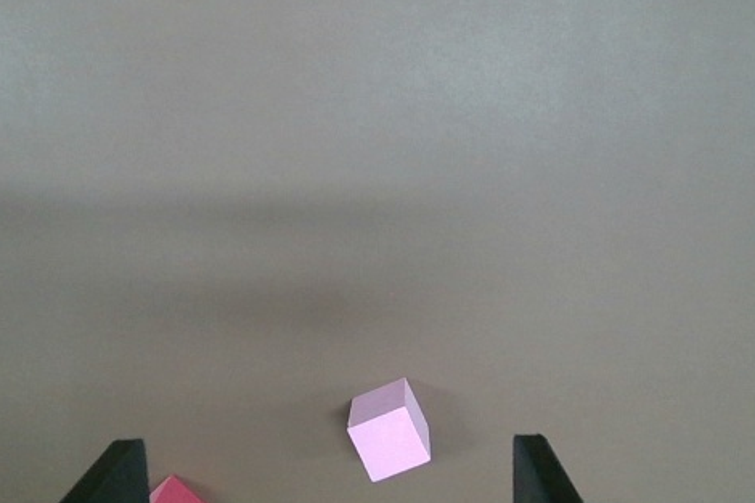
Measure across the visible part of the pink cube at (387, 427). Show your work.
Actual size ≈ 8.2 cm
Edges: (372, 390), (405, 470)
Apparent size = √((405 − 372)² + (470 − 390)²) = 87 px
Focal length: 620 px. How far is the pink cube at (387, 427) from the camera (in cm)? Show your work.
Distance from the camera = focal length × actual size / apparent size = 620 × 8.2 / 87 = 58.4 cm
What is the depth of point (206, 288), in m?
0.624
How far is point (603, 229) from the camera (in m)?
0.596
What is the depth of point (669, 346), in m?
0.612
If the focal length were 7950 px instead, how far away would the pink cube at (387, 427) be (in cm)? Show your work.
Distance from the camera = focal length × actual size / apparent size = 7950 × 8.2 / 87 = 749.3 cm
